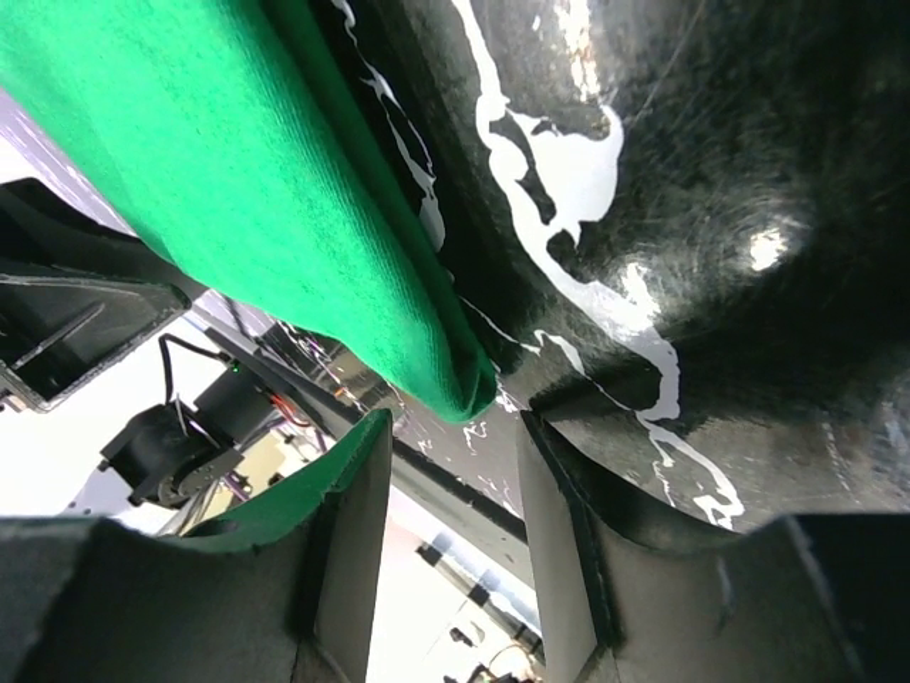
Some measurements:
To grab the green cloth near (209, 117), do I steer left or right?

Horizontally, the green cloth near (209, 117) is offset from the gripper to the left.

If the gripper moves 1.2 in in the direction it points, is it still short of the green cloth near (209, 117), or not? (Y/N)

N.

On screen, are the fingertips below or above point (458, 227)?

The fingertips appear below point (458, 227) in the camera image.

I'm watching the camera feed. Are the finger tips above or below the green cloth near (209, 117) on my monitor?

In the picture, the finger tips are below the green cloth near (209, 117).

